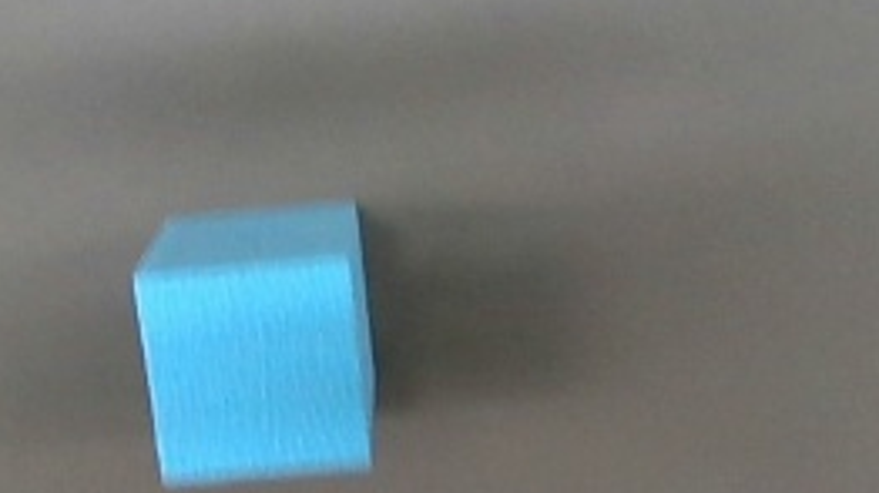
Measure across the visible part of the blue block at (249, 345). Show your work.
Real size ≈ 6.3 cm
Endpoints: (141, 355), (372, 335)
Size in the image = √((372 − 141)² + (355 − 335)²) = 232 px
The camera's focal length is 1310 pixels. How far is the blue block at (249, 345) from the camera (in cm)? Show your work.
Distance = focal length × real size / size in the image = 1310 × 6.3 / 232 = 35.6 cm
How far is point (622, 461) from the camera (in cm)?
41.9
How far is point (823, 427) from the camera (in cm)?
41.4
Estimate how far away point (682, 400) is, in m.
0.414
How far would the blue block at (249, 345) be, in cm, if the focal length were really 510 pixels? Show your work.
Distance = focal length × real size / size in the image = 510 × 6.3 / 232 = 13.8 cm
